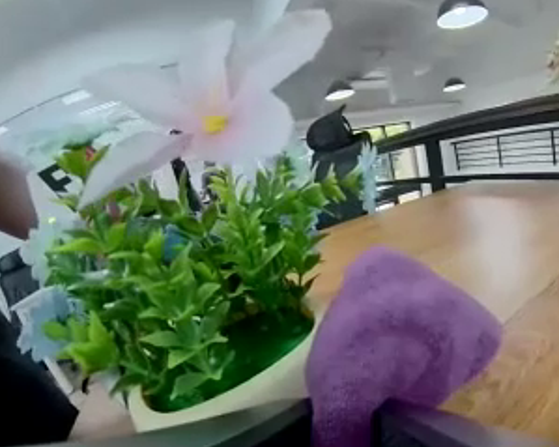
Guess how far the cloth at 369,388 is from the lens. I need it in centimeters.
8.4 centimetres

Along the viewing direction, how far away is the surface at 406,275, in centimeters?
10.1 centimetres

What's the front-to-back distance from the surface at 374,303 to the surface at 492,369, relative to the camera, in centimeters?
3.4 centimetres

